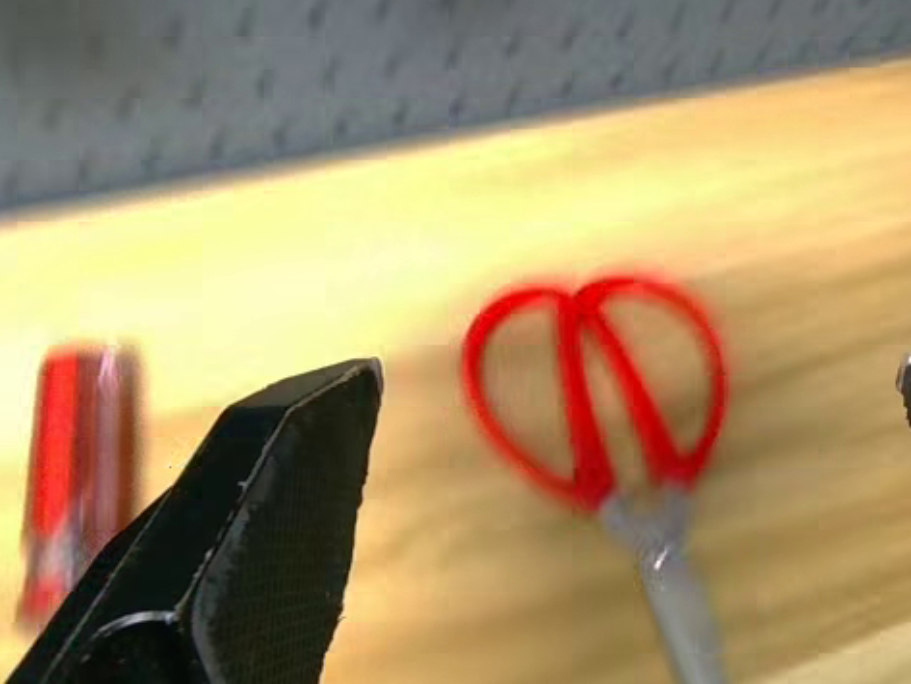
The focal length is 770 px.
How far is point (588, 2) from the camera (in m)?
0.32
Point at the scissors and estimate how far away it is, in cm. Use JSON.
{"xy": [582, 426], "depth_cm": 24.4}
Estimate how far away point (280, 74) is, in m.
0.30
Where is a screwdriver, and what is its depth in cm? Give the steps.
Pixel: (74, 449)
Edge pixels: (28, 484), (136, 492)
Size in pixels = sqrt((136 - 28)^2 + (492 - 484)^2) = 108 px
True size ≈ 3.1 cm
Depth = focal length * true size / size in pixels = 770 * 3.1 / 108 = 22.1 cm
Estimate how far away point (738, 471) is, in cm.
23.9
